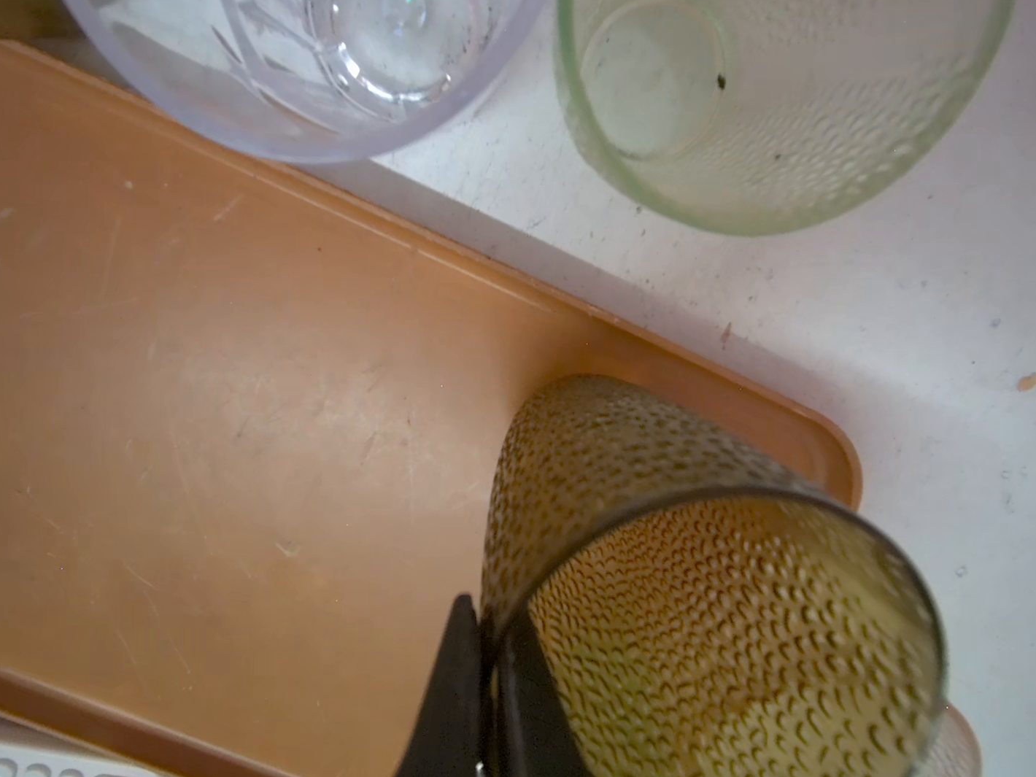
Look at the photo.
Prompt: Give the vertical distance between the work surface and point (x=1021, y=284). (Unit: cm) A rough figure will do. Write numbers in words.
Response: Zero centimetres.

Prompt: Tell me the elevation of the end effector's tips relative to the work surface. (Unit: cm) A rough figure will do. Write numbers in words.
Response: Ten centimetres.

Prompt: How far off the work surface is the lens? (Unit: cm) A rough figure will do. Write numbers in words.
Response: Seventeen centimetres.

